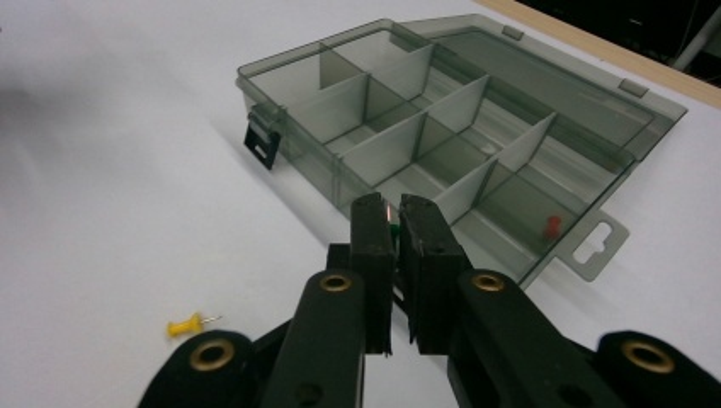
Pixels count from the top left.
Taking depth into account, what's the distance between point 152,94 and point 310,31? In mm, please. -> About 155 millimetres.
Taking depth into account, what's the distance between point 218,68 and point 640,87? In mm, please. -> About 342 millimetres.
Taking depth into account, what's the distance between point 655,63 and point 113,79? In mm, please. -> About 525 millimetres.
